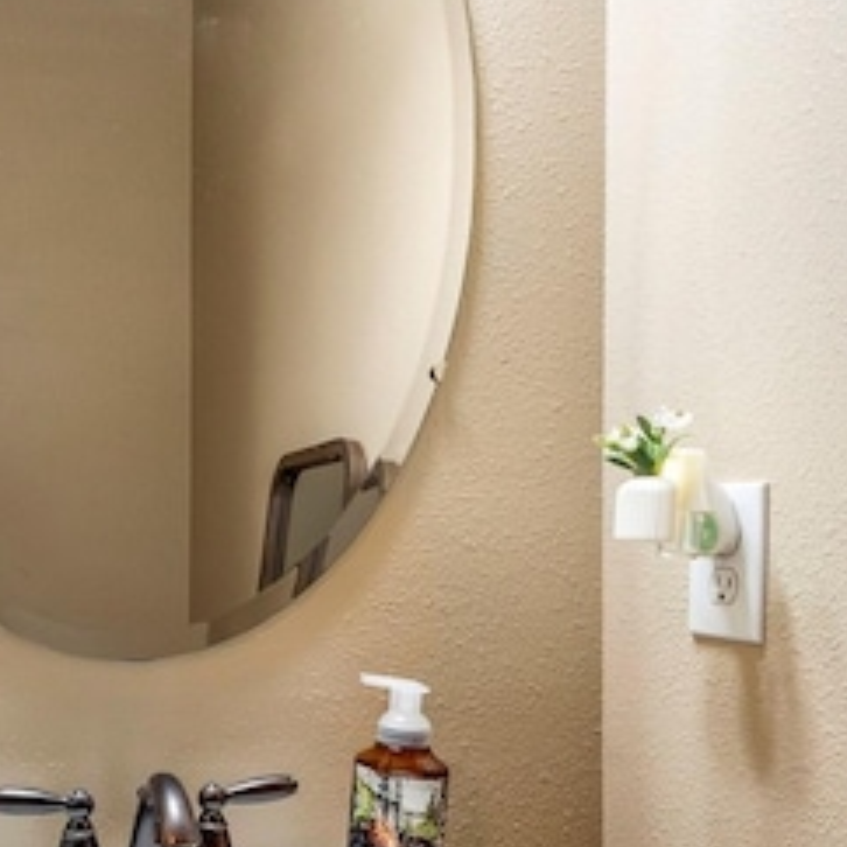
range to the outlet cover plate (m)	0.820
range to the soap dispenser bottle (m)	0.829
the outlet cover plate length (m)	0.112
